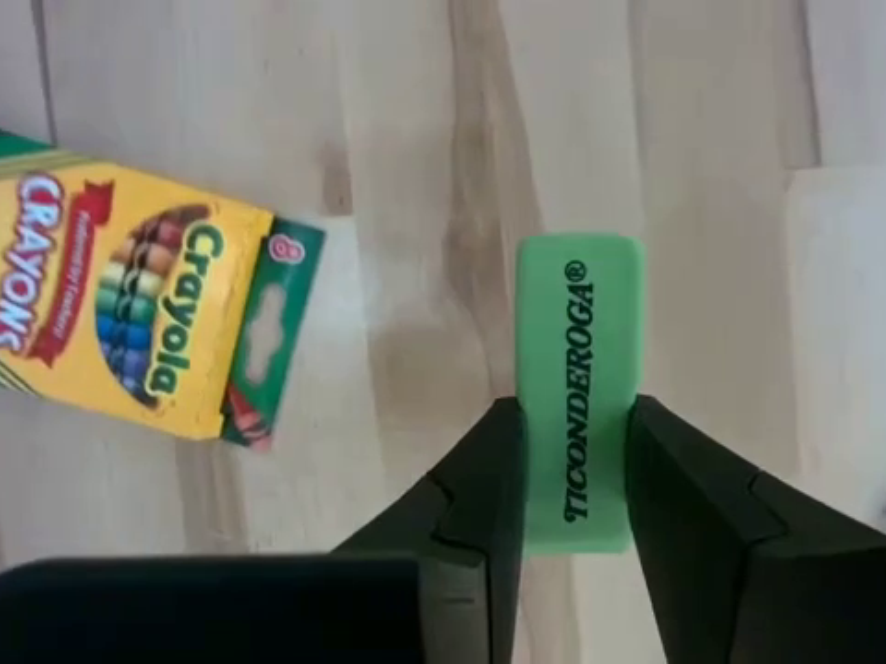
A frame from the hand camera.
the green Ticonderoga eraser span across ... 1.9 centimetres
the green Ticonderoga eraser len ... 5.4 centimetres
